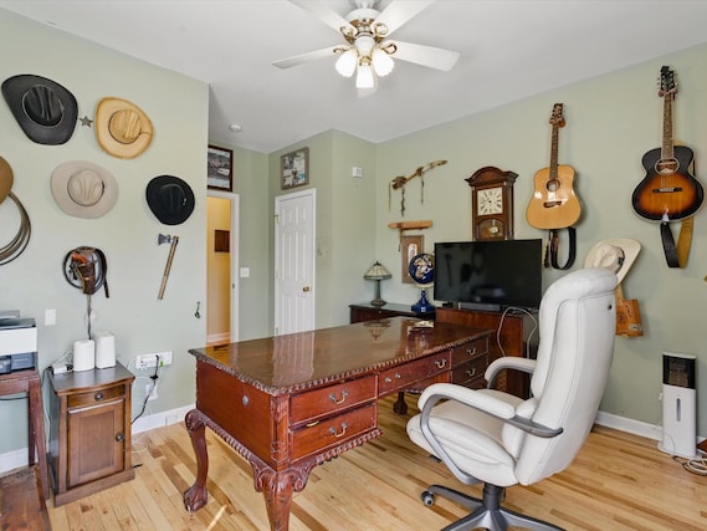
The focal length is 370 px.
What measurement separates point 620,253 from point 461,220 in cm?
141

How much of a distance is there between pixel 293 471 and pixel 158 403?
2018 millimetres

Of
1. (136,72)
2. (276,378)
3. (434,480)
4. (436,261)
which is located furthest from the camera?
(436,261)

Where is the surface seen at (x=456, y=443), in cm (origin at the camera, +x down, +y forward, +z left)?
(73, 153, -42)

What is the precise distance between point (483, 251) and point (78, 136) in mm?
3164

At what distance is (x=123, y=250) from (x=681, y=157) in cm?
396

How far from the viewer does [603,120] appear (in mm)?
2938

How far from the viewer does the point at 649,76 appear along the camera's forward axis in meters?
2.73

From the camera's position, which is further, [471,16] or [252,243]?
[252,243]

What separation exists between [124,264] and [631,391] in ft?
12.8

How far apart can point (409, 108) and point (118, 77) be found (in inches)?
95.9

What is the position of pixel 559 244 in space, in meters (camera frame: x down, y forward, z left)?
(-0.18, 3.14, -1.74)

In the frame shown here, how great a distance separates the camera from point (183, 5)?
7.08 ft

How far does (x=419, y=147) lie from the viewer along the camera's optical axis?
418cm

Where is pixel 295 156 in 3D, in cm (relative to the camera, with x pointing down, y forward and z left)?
(-136, 461, 73)

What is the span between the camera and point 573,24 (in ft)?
7.61

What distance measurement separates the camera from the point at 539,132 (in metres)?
3.27

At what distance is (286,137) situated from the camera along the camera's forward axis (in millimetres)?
4445

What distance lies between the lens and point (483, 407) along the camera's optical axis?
139 centimetres

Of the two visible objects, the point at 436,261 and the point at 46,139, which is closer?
the point at 46,139

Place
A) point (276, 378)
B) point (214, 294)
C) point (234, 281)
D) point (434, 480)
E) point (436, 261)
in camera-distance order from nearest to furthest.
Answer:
point (276, 378) < point (434, 480) < point (436, 261) < point (234, 281) < point (214, 294)

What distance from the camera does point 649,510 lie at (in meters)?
1.89

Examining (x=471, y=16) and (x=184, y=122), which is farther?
(x=184, y=122)
